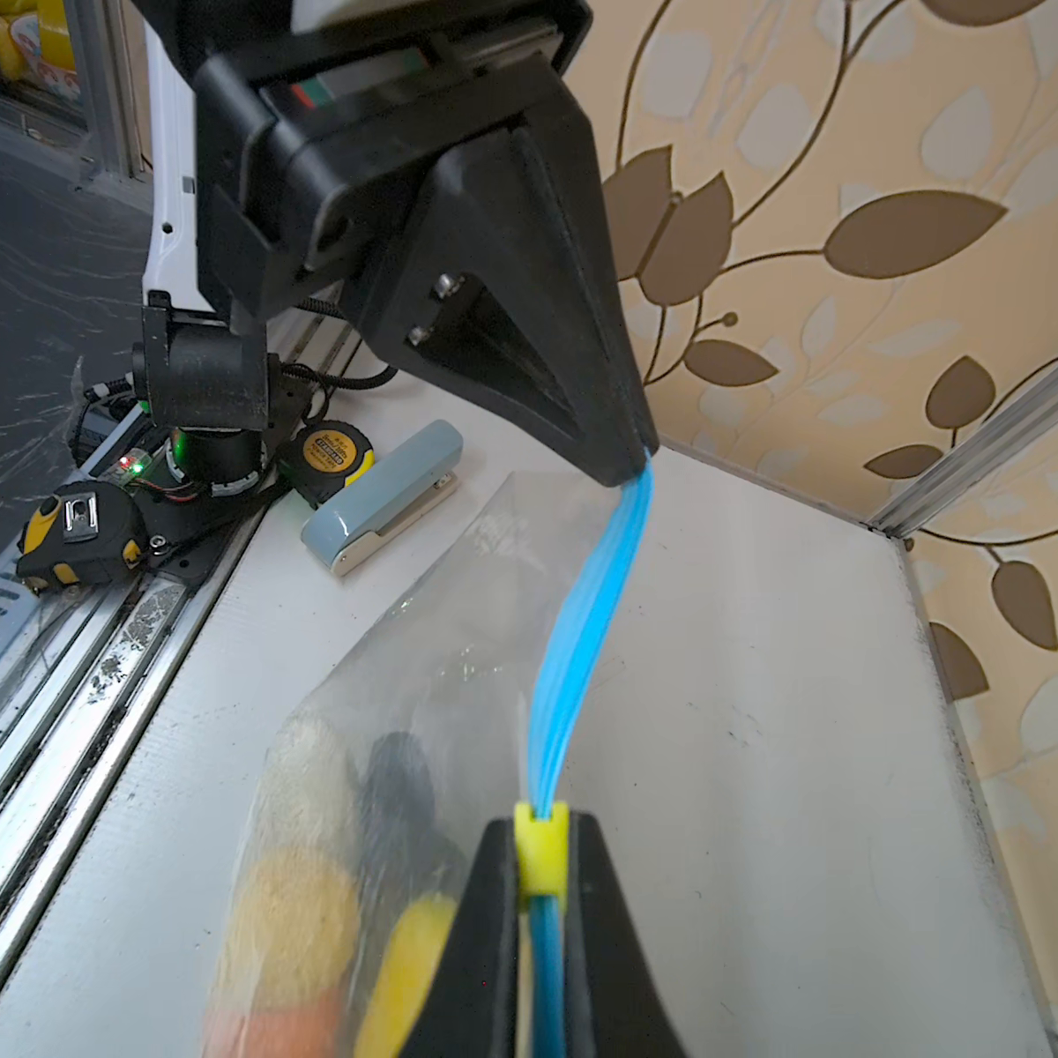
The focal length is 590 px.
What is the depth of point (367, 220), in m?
0.11
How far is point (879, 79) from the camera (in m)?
0.50
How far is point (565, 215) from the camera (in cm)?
12.9
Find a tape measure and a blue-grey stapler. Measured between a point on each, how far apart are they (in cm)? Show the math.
Tape measure: pixel (324, 457), depth: about 49.0 cm
Blue-grey stapler: pixel (406, 482), depth: about 47.6 cm
Difference in the image plane: about 7.4 cm
Depth difference = 49.0 - 47.6 = 1.4 cm
Distance = sqrt(difference in the image plane^2 + depth difference^2) = sqrt(7.4^2 + 1.4^2) = 7.5 cm
